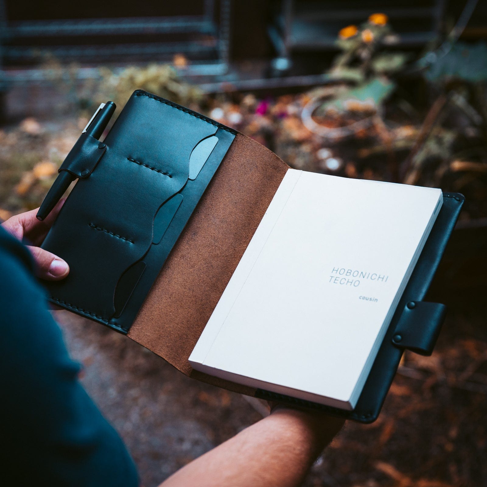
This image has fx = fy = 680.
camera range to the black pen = 26 inches
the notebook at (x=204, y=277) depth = 26 inches
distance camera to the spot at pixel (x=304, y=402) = 23 inches
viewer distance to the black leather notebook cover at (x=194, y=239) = 26 inches
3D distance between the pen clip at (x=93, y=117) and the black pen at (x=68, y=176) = 3 inches
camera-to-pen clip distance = 27 inches
